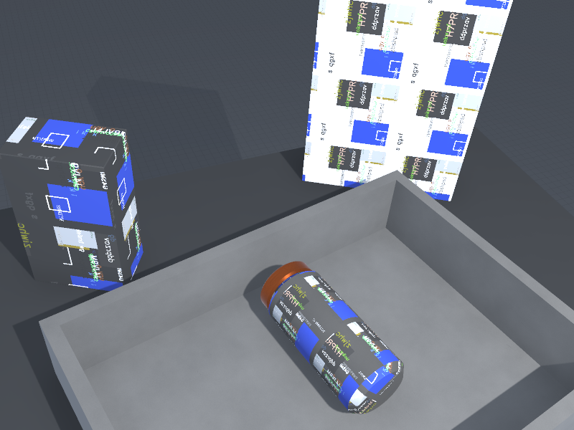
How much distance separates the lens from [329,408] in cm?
55.8

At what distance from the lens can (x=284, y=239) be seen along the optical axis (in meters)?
0.63

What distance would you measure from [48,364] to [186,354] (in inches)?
4.95

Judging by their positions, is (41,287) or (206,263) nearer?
(206,263)

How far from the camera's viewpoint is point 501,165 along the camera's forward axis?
846 mm

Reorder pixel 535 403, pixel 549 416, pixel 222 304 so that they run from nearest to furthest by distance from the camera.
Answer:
pixel 549 416 → pixel 535 403 → pixel 222 304

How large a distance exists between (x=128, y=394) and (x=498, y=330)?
0.36 meters

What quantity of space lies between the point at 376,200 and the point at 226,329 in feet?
0.71

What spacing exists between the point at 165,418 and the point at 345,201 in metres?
0.28

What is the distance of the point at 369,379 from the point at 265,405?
0.10 metres

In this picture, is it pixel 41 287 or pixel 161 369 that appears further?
pixel 41 287

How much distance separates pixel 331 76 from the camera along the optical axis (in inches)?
27.30

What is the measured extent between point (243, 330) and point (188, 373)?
6.9 cm

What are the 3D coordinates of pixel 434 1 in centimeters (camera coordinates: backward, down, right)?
(-62.3, -21.1, 14.6)

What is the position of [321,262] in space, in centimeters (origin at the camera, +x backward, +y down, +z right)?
(-68.9, 5.2, 3.7)

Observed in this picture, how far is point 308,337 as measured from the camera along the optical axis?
21.87 inches

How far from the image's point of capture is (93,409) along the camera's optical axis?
1.526 ft

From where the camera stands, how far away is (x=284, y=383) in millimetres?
574

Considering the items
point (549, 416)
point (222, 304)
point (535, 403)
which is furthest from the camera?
point (222, 304)

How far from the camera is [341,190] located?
78.8 centimetres

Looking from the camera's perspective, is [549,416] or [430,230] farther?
[430,230]

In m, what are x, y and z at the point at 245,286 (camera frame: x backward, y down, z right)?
(-0.642, 0.073, -0.042)

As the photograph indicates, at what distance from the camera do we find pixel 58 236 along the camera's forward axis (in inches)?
23.61
